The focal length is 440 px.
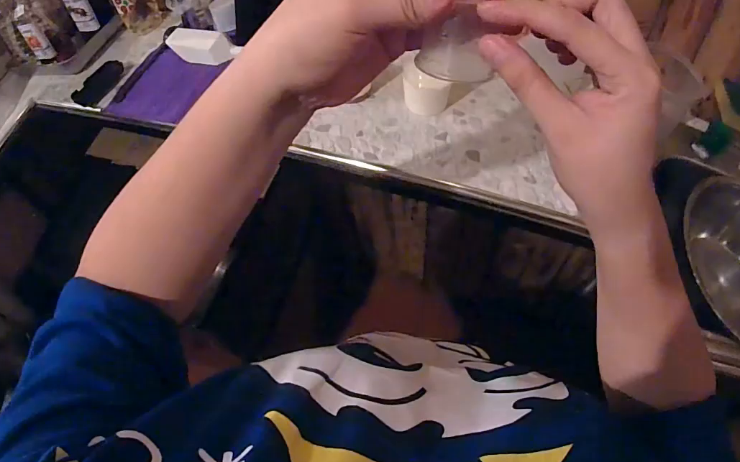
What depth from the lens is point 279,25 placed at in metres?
0.194

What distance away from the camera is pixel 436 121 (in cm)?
58.4

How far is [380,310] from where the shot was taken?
172.1 centimetres

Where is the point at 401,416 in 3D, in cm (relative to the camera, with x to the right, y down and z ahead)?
(1.9, 10.6, 23.7)

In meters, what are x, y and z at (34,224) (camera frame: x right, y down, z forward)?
(-0.824, -0.023, 0.866)

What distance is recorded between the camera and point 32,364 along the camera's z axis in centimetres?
18.4

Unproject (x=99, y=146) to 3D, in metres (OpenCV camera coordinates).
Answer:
(-0.652, -0.212, 0.919)

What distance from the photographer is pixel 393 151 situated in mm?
561

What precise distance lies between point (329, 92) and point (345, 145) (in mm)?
347

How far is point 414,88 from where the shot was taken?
1.866ft

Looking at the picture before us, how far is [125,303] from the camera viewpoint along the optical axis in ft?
0.845

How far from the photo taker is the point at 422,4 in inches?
7.17

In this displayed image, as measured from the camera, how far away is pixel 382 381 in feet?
0.830
